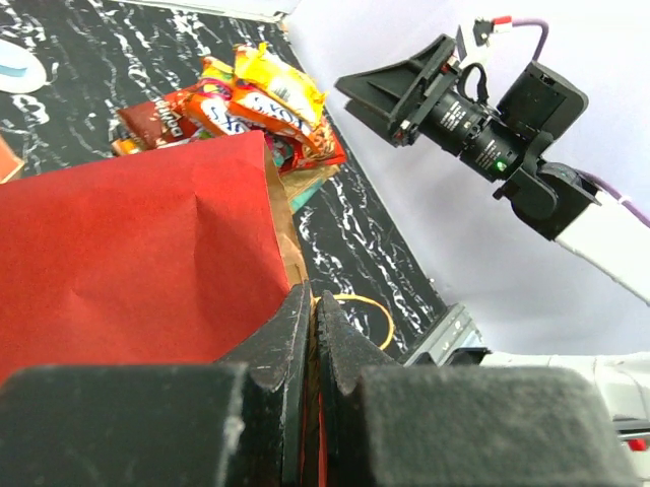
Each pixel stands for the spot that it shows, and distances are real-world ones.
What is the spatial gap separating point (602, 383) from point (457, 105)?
0.337 m

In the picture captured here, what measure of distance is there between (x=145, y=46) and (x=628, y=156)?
0.748 metres

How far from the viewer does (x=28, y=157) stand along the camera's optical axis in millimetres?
425

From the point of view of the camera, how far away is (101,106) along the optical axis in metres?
0.505

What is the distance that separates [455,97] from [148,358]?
0.396 m

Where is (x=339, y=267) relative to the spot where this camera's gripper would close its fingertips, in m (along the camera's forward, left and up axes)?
(0.516, -0.038, -0.016)

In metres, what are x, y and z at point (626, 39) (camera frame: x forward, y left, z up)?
(0.562, -0.440, 0.296)

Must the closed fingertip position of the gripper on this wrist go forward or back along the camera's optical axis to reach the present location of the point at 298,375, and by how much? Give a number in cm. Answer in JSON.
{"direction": "back", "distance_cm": 7.5}

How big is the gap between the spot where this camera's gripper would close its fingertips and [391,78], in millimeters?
349

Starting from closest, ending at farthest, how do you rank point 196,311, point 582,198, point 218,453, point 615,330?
1. point 218,453
2. point 196,311
3. point 582,198
4. point 615,330

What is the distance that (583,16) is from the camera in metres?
0.585

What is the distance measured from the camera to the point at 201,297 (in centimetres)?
18.7

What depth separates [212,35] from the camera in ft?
2.301

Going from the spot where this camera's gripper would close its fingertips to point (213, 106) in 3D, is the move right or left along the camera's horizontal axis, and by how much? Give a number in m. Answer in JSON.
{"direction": "left", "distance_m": 0.125}

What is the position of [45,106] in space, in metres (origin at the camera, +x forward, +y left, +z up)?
(0.458, 0.318, 0.164)

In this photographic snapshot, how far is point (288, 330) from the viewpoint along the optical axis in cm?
9.8

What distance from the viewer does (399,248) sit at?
2.619 feet

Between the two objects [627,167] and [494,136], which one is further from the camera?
[627,167]

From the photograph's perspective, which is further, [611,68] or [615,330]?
[615,330]

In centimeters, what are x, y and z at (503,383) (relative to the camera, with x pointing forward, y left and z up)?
(3.2, -1.5, -1.1)

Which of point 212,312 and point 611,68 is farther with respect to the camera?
point 611,68

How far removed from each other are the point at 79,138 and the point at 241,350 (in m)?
0.492

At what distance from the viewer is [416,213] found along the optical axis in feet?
2.734

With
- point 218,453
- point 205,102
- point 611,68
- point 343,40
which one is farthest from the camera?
point 343,40

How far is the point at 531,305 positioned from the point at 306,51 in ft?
2.363

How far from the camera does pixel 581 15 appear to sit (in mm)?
587

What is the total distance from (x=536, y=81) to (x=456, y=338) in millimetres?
543
